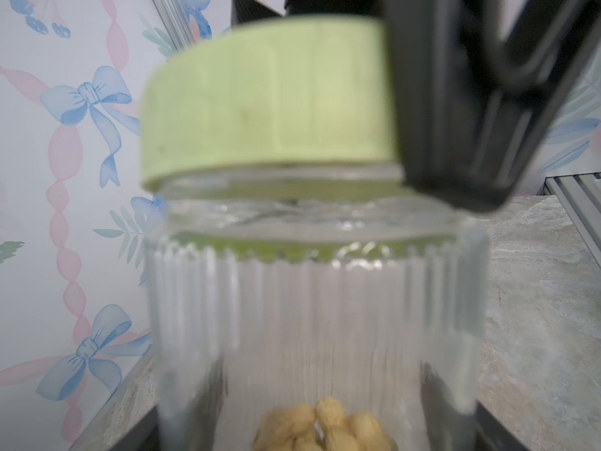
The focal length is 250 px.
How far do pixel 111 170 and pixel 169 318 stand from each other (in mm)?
497

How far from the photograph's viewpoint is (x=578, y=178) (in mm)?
452

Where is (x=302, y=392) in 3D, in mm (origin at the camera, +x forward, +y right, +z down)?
(79, 1, 49)

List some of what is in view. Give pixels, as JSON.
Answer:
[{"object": "ribbed clear jar", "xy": [314, 312]}]

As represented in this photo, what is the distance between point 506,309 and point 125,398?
0.601 meters

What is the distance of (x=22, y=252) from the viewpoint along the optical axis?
15.46 inches

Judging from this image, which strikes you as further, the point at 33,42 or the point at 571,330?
the point at 33,42

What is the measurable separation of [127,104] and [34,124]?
0.148 metres

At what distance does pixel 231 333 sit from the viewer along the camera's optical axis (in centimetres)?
8.9

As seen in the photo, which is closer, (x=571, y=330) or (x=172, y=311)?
(x=172, y=311)

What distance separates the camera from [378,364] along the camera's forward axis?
0.272 ft

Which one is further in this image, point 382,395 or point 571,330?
point 571,330

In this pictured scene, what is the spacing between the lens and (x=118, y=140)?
0.503 meters

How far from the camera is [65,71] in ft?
1.452

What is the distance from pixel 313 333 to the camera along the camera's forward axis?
8.3 cm

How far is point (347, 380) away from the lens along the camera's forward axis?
81 millimetres

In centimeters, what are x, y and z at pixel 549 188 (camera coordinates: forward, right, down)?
(46.6, 49.8, -6.9)

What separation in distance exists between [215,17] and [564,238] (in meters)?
0.772
